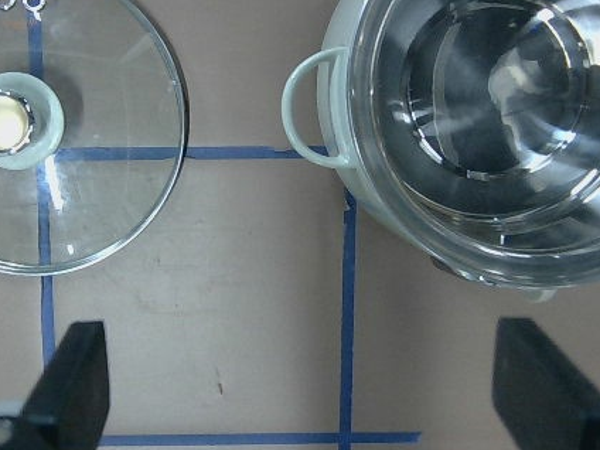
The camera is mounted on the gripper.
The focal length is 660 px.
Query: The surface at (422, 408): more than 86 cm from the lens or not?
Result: no
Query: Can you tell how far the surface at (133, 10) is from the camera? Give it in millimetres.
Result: 469
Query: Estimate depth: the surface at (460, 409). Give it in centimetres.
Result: 55.5
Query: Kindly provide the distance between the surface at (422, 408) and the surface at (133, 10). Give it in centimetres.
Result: 38.4
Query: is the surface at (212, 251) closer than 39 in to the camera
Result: yes
